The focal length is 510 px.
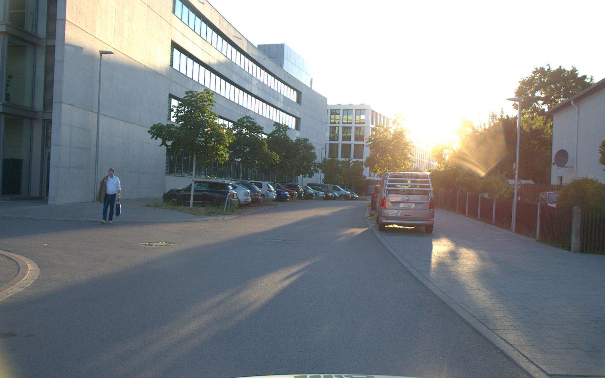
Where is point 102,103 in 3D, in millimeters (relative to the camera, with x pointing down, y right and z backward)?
(-3998, -10405, -25845)

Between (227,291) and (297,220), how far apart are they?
47.2 ft

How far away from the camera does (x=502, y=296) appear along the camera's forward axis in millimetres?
7244

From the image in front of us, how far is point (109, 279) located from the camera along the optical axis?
26.4 ft

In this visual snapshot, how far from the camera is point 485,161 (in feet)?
116

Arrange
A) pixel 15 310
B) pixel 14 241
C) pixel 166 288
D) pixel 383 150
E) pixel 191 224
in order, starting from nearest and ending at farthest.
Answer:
pixel 15 310 → pixel 166 288 → pixel 14 241 → pixel 191 224 → pixel 383 150

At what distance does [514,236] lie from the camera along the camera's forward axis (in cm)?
1683

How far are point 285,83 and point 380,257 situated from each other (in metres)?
55.7

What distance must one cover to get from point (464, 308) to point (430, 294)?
995mm

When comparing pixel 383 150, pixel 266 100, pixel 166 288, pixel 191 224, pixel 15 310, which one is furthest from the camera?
pixel 266 100

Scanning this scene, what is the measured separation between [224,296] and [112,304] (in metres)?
1.44

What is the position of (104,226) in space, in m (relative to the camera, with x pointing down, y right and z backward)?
(1.26, -6.56, -16.40)

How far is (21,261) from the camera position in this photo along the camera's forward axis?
9.60 meters

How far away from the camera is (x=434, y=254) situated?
11.9m

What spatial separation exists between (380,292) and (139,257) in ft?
17.9

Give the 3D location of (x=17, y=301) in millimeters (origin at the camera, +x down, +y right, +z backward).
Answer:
(1433, -3791, -6640)

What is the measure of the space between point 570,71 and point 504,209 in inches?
1561

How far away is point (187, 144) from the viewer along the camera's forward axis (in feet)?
77.4

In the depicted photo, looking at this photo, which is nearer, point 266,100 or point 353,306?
point 353,306

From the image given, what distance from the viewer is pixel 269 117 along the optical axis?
60.2 metres

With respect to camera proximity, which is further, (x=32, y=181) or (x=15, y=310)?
(x=32, y=181)

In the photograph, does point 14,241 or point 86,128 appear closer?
point 14,241

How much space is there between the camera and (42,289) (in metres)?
7.32
